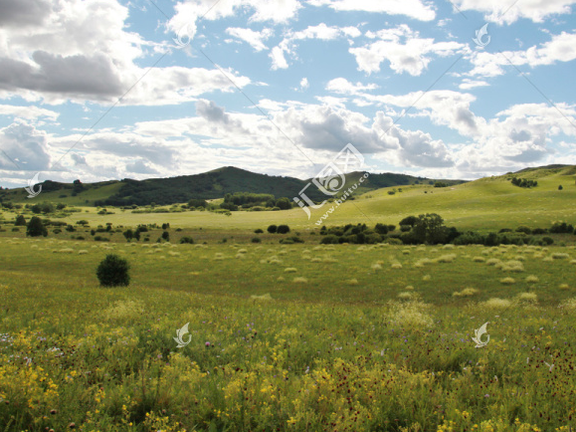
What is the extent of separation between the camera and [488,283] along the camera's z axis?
29.8 metres

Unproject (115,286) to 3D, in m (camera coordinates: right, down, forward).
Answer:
(-10.50, 4.29, 26.70)

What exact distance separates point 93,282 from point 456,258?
34.3 metres

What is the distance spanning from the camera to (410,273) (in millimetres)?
34982

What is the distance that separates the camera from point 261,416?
192 inches

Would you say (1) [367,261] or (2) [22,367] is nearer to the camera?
(2) [22,367]

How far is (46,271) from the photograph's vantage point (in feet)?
140

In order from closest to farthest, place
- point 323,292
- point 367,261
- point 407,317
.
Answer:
point 407,317
point 323,292
point 367,261

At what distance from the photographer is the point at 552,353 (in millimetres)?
7617

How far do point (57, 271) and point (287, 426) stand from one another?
4447 centimetres

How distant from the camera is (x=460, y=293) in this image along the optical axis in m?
26.1

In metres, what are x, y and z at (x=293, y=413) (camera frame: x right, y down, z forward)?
(0.11, 2.38, 5.05)

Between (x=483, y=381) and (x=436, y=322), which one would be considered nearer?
(x=483, y=381)

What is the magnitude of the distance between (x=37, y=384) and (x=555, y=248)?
2289 inches

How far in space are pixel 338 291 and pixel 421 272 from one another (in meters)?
10.6

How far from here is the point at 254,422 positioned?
5.01 m

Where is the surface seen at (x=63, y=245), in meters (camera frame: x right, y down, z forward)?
(-34.17, 4.30, 66.64)

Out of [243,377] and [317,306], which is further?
[317,306]

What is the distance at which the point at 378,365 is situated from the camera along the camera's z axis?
20.9ft

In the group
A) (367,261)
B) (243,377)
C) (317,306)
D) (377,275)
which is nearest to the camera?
(243,377)

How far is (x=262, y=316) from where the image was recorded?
11.8 meters

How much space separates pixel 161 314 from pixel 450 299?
62.0ft

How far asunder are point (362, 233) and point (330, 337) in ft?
233
